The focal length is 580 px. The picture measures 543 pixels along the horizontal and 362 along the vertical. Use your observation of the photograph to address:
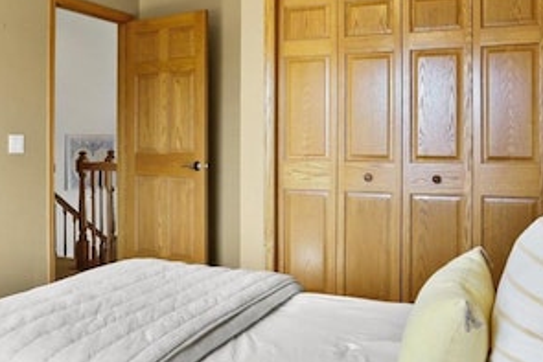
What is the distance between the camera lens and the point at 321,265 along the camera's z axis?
3.50 meters

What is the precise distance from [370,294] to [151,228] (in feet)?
5.71

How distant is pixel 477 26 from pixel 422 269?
134 centimetres

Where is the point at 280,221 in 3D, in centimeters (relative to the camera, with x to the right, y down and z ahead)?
(5, 24, 357)

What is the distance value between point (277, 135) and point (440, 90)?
0.98 m

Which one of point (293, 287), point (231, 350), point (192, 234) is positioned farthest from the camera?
point (192, 234)

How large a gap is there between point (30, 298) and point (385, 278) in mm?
2089

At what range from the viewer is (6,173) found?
3610mm

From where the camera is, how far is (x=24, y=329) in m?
1.52

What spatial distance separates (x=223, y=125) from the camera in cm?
431

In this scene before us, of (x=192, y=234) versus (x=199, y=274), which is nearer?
(x=199, y=274)

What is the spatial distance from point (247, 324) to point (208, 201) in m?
2.60

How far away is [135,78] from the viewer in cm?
432

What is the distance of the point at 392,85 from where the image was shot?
326 centimetres

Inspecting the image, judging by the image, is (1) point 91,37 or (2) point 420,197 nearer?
(2) point 420,197

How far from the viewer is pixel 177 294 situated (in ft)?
6.21

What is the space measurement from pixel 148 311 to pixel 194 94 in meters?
2.60

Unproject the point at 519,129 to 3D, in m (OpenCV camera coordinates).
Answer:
(1.28, -0.27, 3.03)

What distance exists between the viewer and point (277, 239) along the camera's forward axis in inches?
140

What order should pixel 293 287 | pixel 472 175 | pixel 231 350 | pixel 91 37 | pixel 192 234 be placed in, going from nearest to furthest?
1. pixel 231 350
2. pixel 293 287
3. pixel 472 175
4. pixel 192 234
5. pixel 91 37

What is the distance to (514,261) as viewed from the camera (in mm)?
1283

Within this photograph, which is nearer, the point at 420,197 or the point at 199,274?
the point at 199,274

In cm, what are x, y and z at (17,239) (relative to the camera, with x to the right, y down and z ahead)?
(-161, 37, 371)
